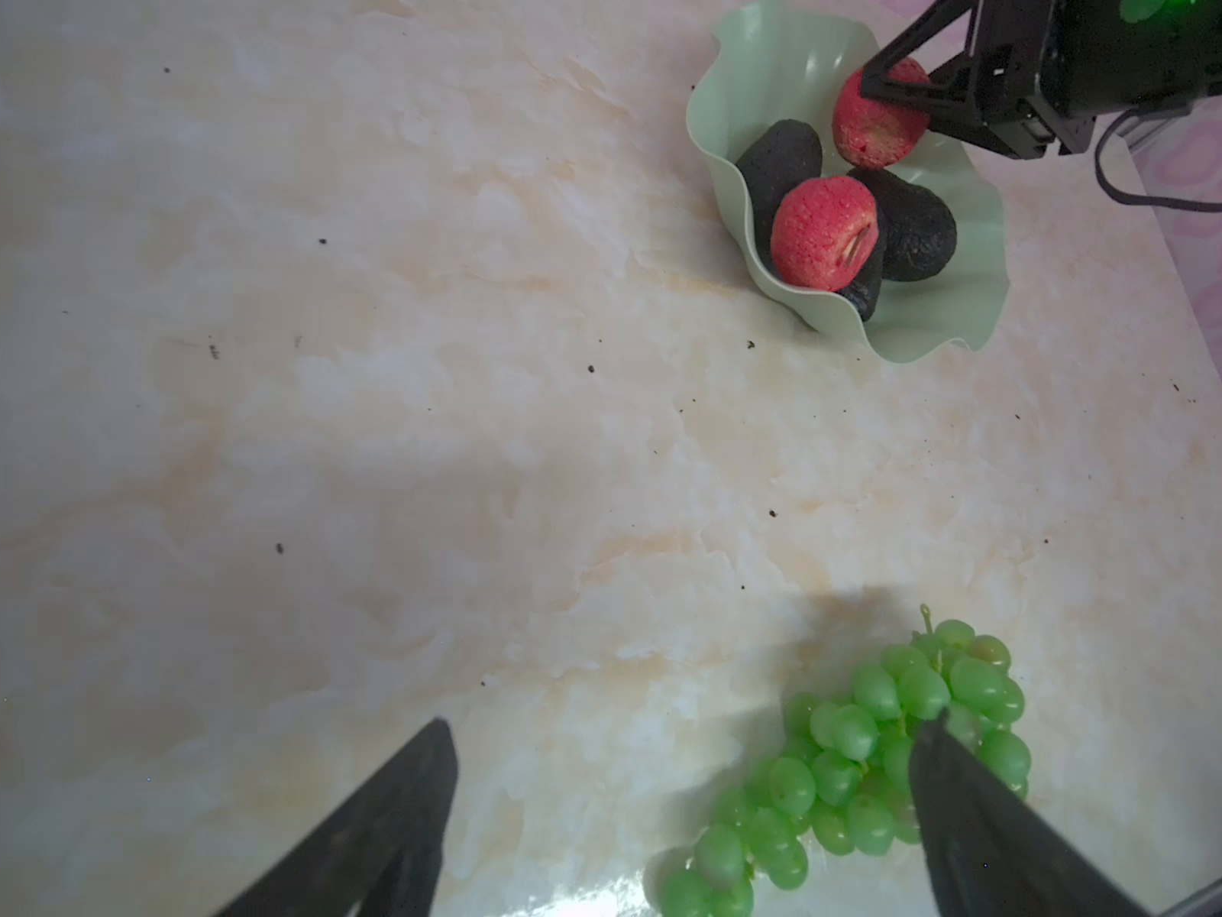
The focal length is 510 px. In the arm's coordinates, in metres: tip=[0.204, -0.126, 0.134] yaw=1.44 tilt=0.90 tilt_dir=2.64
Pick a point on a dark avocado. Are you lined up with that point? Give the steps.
Dark avocado: pixel (868, 284)
Spot straight below the gripper: (541, 706)
Error right in the picture ≈ 0.158 m
Error up in the picture ≈ 0.203 m
Picture right, in the arm's axes = (cos(yaw), sin(yaw)) = (cos(1.44), sin(1.44)) = (0.130, 0.991)
Picture up, in the arm's axes = (-sin(yaw), cos(yaw)) = (-0.991, 0.130)
Move = error right * picture right + error up * picture up = 0.158 * (0.130, 0.991) + 0.203 * (-0.991, 0.130) = (-0.181, 0.183) m
Target = tip + move = (0.204, -0.126) + (-0.181, 0.183) = (0.023, 0.057) m
Distance to move = sqrt((-0.181)^2 + 0.183^2) = 0.257 m
Lined up (within 0.02 m)? 0.257 >= 0.02, so no
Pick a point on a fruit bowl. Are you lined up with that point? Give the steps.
Fruit bowl: pixel (781, 68)
Spot straight below the gripper: (541, 706)
Error right in the picture ≈ 0.109 m
Error up in the picture ≈ 0.341 m
Picture right, in the arm's axes = (cos(yaw), sin(yaw)) = (cos(1.44), sin(1.44)) = (0.130, 0.991)
Picture up, in the arm's axes = (-sin(yaw), cos(yaw)) = (-0.991, 0.130)
Move = error right * picture right + error up * picture up = 0.109 * (0.130, 0.991) + 0.341 * (-0.991, 0.130) = (-0.324, 0.152) m
Target = tip + move = (0.204, -0.126) + (-0.324, 0.152) = (-0.120, 0.026) m
Distance to move = sqrt((-0.324)^2 + 0.152^2) = 0.358 m
Lined up (within 0.02 m)? 0.358 >= 0.02, so no
